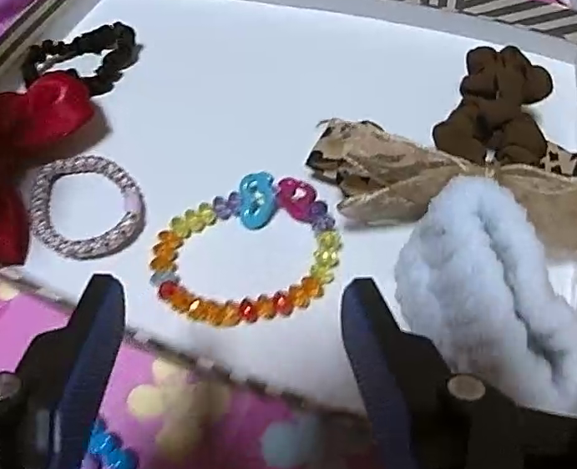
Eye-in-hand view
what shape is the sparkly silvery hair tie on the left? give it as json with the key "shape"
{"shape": "ring"}

What depth would a depth sensor at the camera report for the black scrunchie @ (89,42)? Give it in millimeters. Use a full sentence.
The camera depth at the black scrunchie @ (89,42) is 280mm.

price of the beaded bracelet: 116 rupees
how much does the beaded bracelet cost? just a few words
116 rupees

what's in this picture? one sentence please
a robot gripper is positioned over a white tray holding a colourful beaded bracelet, some hair ties and scrunchies, a red bow and a leopard print bow.

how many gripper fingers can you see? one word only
two

Which one is closer up, the leopard bow @ (418,170) or the red bow @ (1,162)? Use a full sentence.
Looking at the leopard bow @ (418,170) and the red bow @ (1,162), what sits nearer the lens is the leopard bow.

